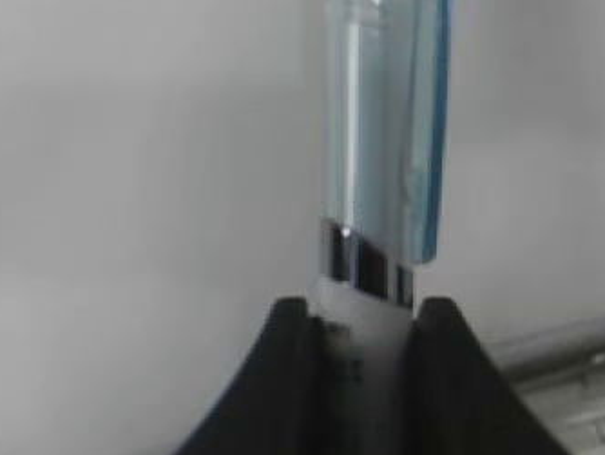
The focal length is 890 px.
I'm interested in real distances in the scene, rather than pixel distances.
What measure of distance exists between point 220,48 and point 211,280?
0.125ft

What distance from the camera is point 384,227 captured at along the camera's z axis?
10.3cm

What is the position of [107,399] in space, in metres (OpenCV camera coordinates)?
(-0.032, 0.028, 0.156)

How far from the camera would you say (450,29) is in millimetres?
129

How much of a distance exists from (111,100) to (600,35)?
0.07 m

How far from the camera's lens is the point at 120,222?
5.69 inches

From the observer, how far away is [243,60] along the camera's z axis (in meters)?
0.13

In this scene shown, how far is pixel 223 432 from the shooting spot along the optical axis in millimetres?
87

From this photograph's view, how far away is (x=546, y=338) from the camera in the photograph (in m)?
0.15

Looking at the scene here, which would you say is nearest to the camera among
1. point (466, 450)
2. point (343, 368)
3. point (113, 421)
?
point (466, 450)

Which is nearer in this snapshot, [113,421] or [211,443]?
[211,443]

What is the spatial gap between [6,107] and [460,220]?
0.238 ft

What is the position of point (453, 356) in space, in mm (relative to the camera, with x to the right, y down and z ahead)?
(17, 14, 99)

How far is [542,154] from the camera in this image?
13.7 centimetres

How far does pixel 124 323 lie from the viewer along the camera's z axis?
151 mm

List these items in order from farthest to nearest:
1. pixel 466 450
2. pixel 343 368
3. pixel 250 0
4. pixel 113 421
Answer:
pixel 113 421, pixel 250 0, pixel 343 368, pixel 466 450

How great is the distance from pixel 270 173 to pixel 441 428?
0.06 meters

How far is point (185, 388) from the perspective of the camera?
6.08 inches

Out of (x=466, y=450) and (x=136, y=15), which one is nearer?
(x=466, y=450)

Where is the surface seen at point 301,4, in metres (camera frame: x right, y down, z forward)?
(0.000, -0.033, 0.131)

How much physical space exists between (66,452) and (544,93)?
0.328 feet

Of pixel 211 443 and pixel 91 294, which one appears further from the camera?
pixel 91 294

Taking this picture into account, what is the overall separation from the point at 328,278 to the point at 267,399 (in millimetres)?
18
